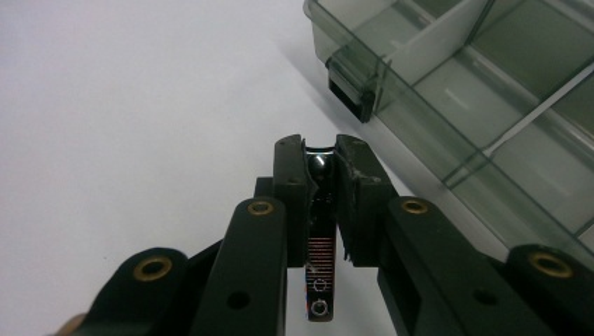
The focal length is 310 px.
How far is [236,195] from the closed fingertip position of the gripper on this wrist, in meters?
0.053

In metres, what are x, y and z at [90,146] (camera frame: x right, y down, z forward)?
(-0.115, -0.012, 0.168)

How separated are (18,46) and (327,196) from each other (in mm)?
238

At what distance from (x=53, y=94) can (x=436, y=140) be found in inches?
8.44

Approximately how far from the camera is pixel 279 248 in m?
0.061

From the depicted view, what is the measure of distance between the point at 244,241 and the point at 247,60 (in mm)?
135

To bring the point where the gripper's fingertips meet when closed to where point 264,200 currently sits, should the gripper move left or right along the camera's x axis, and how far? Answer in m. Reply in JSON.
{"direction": "left", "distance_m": 0.017}

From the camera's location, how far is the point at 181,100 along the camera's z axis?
0.559 ft

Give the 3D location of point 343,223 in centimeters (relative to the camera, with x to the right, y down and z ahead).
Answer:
(1.3, 1.5, 8.5)

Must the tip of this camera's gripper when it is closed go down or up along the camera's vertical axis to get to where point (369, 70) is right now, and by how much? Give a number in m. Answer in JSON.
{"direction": "up", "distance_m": 0.045}

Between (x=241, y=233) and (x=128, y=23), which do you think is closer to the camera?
(x=241, y=233)

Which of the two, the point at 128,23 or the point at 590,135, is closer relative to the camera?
the point at 590,135

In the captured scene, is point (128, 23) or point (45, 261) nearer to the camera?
point (45, 261)

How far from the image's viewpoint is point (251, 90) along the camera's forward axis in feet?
0.545

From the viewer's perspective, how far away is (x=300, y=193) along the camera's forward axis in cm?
7.7

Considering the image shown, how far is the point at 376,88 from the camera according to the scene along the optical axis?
12.4 cm

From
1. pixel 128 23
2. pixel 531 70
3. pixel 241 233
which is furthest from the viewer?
pixel 128 23

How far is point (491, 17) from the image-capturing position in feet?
0.446

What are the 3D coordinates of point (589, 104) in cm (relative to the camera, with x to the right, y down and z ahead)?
(12.1, -2.6, 12.6)

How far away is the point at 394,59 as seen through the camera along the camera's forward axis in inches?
4.59

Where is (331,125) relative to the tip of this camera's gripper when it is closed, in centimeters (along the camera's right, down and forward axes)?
(0.9, -2.8, 4.1)

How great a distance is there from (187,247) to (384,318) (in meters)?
0.093

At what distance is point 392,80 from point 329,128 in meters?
0.046

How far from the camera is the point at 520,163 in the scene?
0.447ft

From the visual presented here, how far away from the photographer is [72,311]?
0.141 metres

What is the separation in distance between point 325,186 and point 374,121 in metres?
0.072

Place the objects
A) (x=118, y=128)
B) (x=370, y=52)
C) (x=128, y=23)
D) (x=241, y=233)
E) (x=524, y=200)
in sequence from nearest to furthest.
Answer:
(x=241, y=233) → (x=524, y=200) → (x=370, y=52) → (x=118, y=128) → (x=128, y=23)
